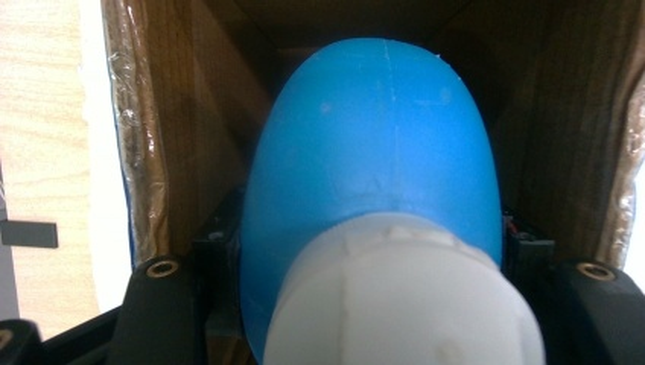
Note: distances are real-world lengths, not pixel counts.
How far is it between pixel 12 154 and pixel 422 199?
0.318 metres

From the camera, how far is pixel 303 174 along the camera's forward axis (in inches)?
2.92

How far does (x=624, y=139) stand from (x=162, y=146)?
0.094 meters

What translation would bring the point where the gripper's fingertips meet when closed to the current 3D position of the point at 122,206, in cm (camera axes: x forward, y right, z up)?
(13.0, -15.8, -1.0)

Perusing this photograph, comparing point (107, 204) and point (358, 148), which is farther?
point (107, 204)

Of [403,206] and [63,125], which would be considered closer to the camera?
[403,206]

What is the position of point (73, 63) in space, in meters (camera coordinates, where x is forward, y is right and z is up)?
(0.238, -0.181, 0.087)

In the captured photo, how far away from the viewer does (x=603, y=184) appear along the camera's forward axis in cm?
6.9

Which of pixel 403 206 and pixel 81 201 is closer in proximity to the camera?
pixel 403 206

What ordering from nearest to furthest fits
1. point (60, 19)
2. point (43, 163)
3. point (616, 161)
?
1. point (616, 161)
2. point (60, 19)
3. point (43, 163)

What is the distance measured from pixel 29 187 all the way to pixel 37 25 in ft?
0.399

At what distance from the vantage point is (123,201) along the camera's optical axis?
0.796 ft

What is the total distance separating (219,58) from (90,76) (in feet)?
0.602

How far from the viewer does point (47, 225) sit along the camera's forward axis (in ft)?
0.856

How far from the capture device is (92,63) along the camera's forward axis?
0.753 feet

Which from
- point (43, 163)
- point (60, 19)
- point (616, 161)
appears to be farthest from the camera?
point (43, 163)

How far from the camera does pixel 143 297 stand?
62mm

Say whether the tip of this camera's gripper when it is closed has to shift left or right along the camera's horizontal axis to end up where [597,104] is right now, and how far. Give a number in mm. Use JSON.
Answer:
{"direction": "right", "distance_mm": 49}

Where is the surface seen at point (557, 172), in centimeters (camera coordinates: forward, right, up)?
(8.5, 6.1, 0.3)

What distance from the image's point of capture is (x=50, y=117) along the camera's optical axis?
246 millimetres

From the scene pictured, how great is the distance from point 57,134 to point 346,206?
27.5 centimetres

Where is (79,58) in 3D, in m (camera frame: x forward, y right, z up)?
(0.236, -0.176, 0.090)

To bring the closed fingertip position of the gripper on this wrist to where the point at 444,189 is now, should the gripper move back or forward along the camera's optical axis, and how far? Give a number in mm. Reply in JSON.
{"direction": "back", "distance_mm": 39}

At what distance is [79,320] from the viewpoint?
0.892 feet

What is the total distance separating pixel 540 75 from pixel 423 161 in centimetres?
4.8

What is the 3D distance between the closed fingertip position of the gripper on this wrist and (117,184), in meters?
0.205

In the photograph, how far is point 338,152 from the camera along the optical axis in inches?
2.87
